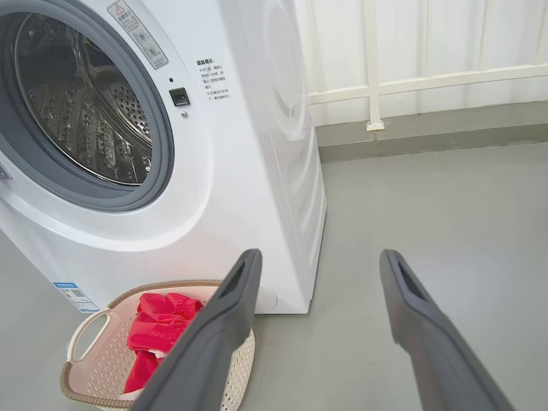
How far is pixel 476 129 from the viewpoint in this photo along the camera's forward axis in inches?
40.02

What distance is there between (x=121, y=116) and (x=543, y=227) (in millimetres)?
1064

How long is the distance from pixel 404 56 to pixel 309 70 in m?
0.380

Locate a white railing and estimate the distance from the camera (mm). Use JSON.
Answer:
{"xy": [469, 76], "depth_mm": 1072}

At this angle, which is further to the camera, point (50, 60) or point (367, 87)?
point (367, 87)

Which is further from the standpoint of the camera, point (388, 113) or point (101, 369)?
point (388, 113)

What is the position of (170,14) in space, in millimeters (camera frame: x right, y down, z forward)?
(-115, -215, 347)

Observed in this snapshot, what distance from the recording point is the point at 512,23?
3.174 ft

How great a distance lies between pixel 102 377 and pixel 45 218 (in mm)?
313

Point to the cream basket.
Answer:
(93, 331)

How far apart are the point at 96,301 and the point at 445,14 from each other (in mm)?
1419

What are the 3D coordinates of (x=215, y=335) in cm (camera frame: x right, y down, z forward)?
(-1.3, 3.0, 7.1)

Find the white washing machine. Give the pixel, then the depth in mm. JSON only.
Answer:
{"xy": [262, 173], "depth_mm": 434}

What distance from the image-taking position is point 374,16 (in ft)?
3.373

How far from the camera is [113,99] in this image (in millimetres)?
758

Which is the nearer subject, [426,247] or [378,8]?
[426,247]

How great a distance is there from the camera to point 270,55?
477 millimetres

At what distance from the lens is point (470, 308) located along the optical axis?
524 mm

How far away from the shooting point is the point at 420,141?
1.090 m

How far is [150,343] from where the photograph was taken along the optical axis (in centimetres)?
48.6
